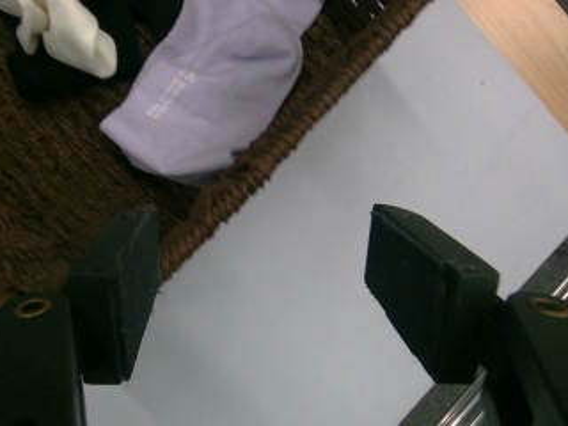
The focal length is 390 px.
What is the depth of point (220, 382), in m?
0.258
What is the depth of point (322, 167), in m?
0.271
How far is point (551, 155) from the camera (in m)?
0.291
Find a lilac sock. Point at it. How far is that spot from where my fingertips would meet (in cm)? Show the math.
Where the fingertips would meet: pixel (264, 235), depth ≈ 11.2 cm
Lilac sock: pixel (217, 77), depth ≈ 23.4 cm
Forward = object depth − fingertip depth = 23.4 − 11.2 = 12.2 cm
Right of the fingertips ≈ -1.9 cm
Down from the fingertips ≈ -8.9 cm
Straight-line distance = √(forward² + right² + down²) = √(12.2² + (-1.9)² + (-8.9)²) = 15.2 cm
